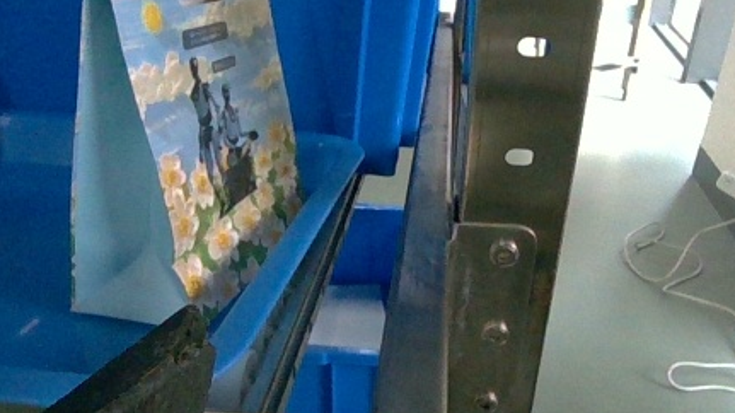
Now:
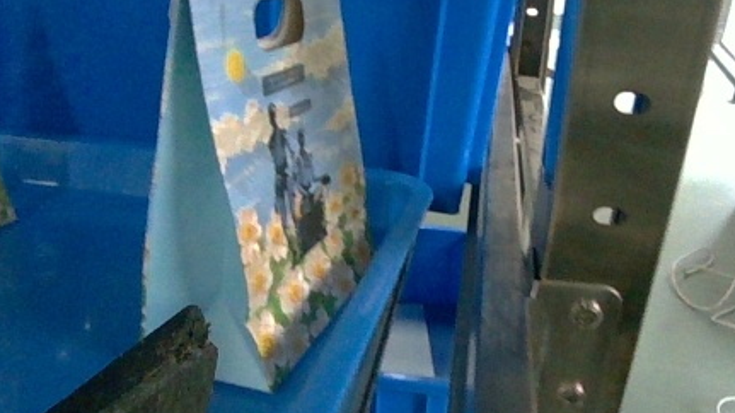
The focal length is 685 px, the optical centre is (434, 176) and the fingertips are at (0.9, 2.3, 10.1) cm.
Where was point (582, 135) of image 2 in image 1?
[490, 79]
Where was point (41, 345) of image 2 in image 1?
out of view
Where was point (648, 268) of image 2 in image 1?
[561, 206]
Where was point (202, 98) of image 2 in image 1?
[118, 46]
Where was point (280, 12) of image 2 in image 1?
out of view
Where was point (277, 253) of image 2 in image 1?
[203, 201]
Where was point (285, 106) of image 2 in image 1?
[208, 61]
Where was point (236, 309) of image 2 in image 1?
[163, 253]
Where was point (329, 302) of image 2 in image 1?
[260, 252]
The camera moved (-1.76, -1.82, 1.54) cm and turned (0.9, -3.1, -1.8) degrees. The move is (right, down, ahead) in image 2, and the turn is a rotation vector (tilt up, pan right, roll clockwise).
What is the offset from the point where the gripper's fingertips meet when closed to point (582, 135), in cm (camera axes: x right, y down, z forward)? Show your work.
In image 1: (490, 79)
Lens distortion: small
Corrected for the turn = (490, 79) rotated by (-0.9, 3.1, 1.8) degrees = (530, 92)
Disparity in x = 530 - 582 = -52 px
Pixels from centre = 530 - 434 = 96 px
Depth = (focal length * move right - pixels from centre * move ahead) / disparity = (685 * (-1.76) - 96 * 1.54) / (-52) = (-1205.6 - 147.84) / (-52) = -1353.44 / (-52) = 26.0 cm
Right of the camera = (x - centre x) * depth / focal length = (582 - 434) * 26.0 / 685 = 5.6 cm
Down from the camera = (y - centre y) * depth / focal length = (135 - 176) * 26.0 / 685 = -1.6 cm
Offset = (right, down, depth) - fingertips = (5.6, -1.6, 26.0) - (0.9, 2.3, 10.1) = (4.7, -3.9, 15.9) cm
Between the fingers? no
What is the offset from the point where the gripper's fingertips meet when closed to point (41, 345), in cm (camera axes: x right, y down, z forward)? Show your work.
In image 1: out of view, so can't triangulate
Depth by eye ~ 28.3 cm
Right of the camera ~ -16.4 cm
Down from the camera ~ 7.1 cm
Offset = (right, down, depth) - fingertips = (-16.4, 7.1, 28.3) - (0.9, 2.3, 10.1) = (-17.3, 4.8, 18.2) cm
Between the fingers? no
